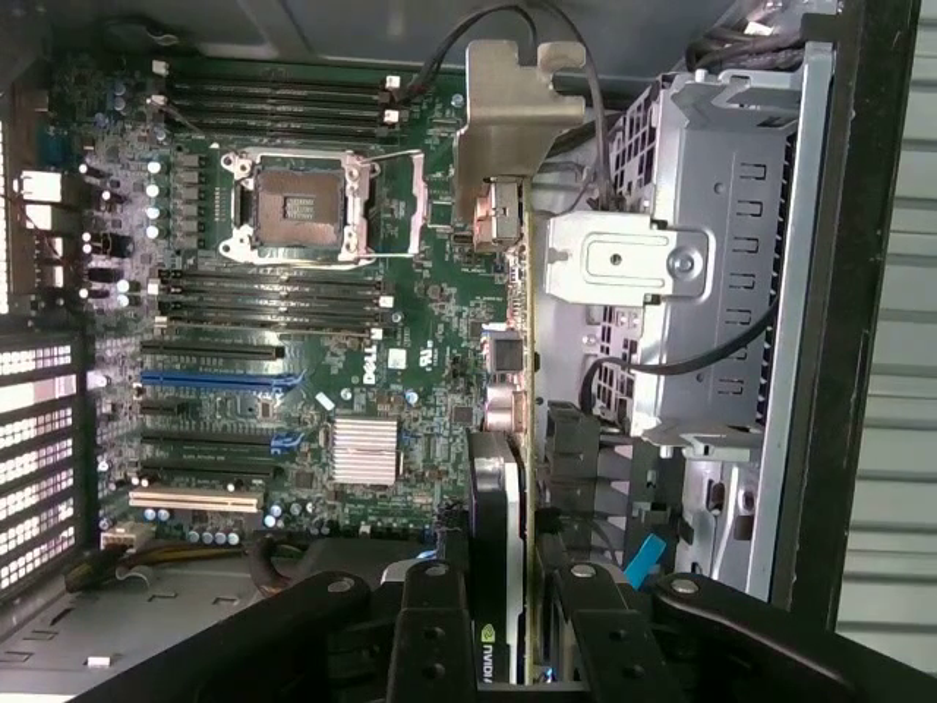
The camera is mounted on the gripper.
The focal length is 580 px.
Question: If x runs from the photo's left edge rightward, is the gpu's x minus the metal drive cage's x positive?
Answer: No

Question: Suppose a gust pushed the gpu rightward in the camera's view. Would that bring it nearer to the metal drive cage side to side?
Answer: Yes

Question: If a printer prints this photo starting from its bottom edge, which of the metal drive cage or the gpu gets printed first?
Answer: The gpu

